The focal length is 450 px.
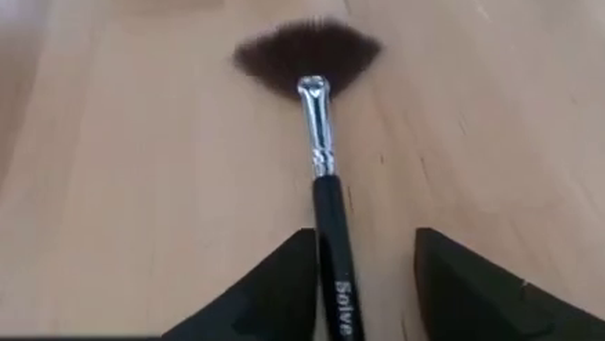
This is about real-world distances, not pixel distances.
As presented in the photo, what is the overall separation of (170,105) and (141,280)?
5.4cm

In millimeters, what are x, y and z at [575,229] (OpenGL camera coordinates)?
(65, -14, -103)

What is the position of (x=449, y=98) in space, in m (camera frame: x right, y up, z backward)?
(0.043, 0.021, -0.128)

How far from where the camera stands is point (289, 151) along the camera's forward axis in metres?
0.12

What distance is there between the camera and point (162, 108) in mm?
133

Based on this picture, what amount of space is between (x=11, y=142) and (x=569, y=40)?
0.17 meters

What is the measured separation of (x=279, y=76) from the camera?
0.14 meters

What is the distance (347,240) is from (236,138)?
0.153 ft

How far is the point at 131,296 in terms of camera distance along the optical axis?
3.93 inches

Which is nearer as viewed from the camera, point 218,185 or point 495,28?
point 218,185

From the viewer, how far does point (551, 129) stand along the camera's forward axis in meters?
0.12

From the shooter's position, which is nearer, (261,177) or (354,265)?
(354,265)

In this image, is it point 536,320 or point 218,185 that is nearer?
point 536,320

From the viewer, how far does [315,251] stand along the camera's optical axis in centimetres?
9.4

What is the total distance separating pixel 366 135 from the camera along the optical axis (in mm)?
118

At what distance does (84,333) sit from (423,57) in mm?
118

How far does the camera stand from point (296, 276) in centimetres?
7.9
